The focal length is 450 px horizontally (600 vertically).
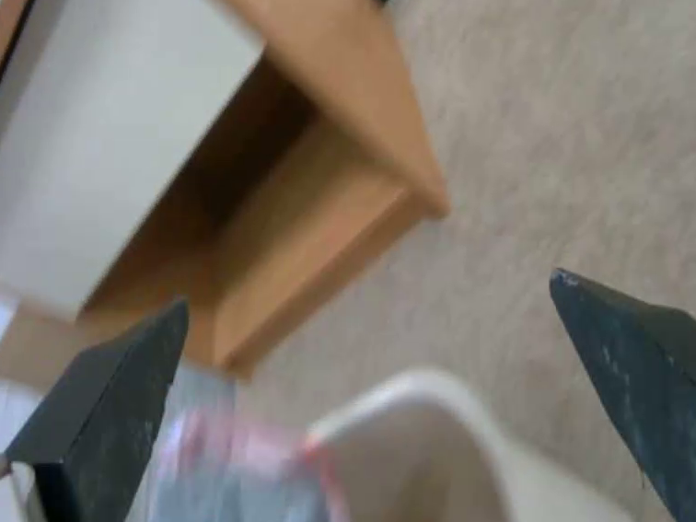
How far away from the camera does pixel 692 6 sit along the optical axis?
445mm

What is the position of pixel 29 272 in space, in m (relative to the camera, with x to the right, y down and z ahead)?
(-0.357, 0.010, 0.489)

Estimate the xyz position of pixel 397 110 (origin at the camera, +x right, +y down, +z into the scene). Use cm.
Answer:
(6.1, -14.1, 55.9)

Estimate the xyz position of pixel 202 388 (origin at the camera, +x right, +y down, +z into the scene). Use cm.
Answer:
(-27.1, 17.6, 82.5)

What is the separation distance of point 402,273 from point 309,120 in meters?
0.244

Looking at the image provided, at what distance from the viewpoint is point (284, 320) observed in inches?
26.82

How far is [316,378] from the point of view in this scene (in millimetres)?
639

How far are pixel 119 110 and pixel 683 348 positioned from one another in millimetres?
422

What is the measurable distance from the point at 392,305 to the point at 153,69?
1.143 ft

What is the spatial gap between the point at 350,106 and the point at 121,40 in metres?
0.206

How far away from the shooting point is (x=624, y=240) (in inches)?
16.72

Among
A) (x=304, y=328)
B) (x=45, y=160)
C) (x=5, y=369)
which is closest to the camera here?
(x=45, y=160)

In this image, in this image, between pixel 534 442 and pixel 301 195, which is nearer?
pixel 534 442

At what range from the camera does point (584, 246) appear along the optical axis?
44.7 cm

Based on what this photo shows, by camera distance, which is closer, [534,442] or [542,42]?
[534,442]

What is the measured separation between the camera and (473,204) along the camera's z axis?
548 millimetres

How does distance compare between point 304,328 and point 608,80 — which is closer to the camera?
point 608,80

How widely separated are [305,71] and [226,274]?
40.4 centimetres

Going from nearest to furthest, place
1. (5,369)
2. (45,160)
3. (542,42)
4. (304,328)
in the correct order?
(45,160) < (542,42) < (304,328) < (5,369)

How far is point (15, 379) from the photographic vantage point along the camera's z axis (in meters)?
1.105

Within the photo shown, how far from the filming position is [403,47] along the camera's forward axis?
28.11 inches

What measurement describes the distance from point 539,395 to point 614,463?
74 millimetres

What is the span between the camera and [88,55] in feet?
1.152
